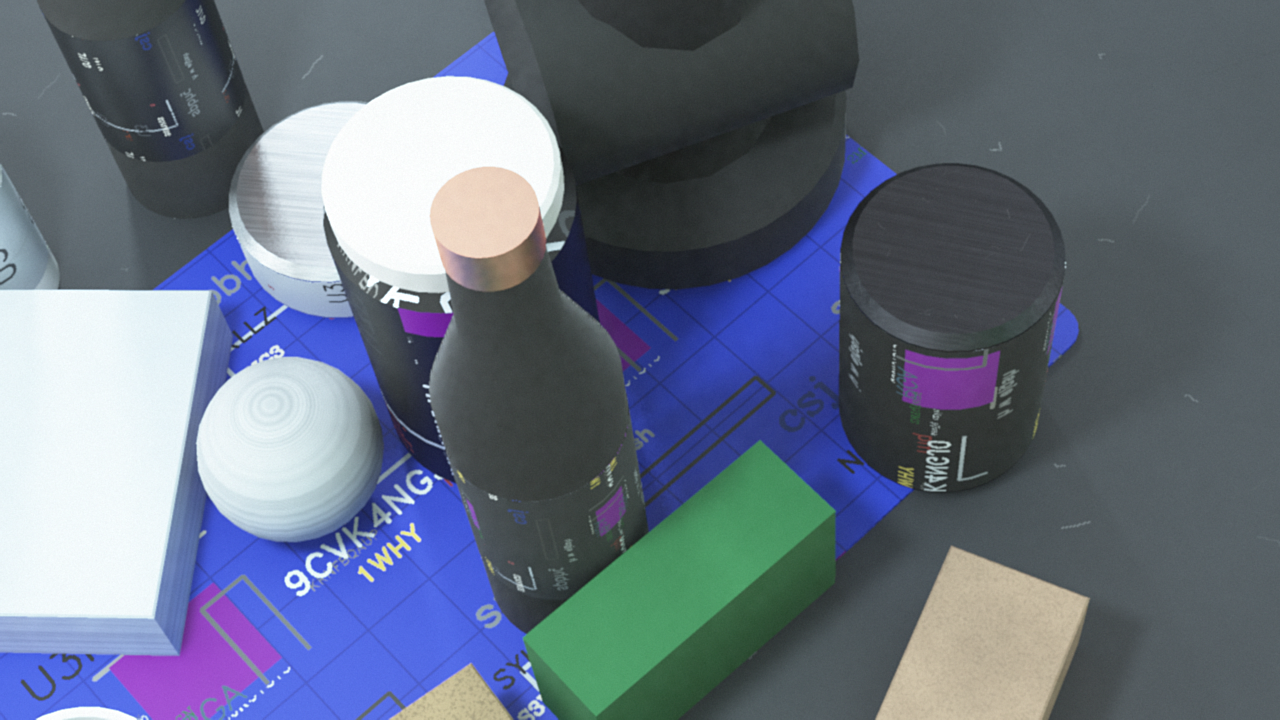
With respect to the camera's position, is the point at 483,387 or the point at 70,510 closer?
the point at 483,387

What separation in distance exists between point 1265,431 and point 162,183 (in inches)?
17.11

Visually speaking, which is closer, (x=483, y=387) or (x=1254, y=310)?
(x=483, y=387)

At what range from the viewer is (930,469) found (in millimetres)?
765

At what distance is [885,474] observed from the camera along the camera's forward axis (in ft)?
2.564

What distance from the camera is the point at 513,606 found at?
750mm

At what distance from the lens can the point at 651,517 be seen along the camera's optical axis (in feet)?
2.585

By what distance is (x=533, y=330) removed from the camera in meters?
0.610

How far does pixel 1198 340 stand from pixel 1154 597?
10.8cm

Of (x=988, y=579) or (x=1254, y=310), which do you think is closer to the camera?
(x=988, y=579)

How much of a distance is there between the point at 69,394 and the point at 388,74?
202 millimetres

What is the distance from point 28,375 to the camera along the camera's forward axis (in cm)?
79.7

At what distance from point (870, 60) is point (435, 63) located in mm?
182

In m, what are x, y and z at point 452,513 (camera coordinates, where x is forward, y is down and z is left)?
(0.795, 0.057, 0.069)

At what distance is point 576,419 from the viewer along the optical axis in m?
0.641

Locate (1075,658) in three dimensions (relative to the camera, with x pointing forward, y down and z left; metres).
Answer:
(0.750, 0.104, -0.152)

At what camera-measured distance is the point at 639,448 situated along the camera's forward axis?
0.803 meters
